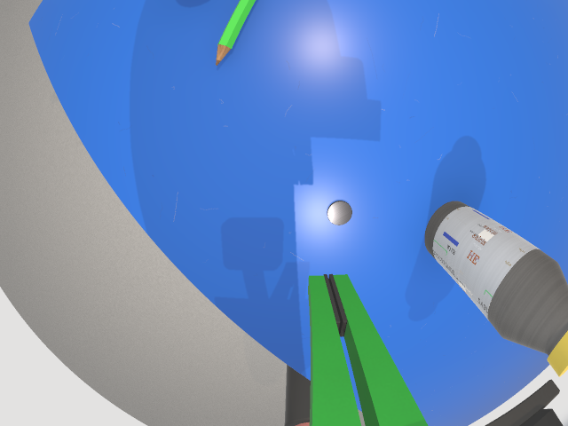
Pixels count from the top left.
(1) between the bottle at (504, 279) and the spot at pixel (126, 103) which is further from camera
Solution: the spot at pixel (126, 103)
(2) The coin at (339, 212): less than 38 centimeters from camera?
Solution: yep
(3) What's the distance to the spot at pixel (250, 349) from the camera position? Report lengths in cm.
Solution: roughly 136.9 centimeters
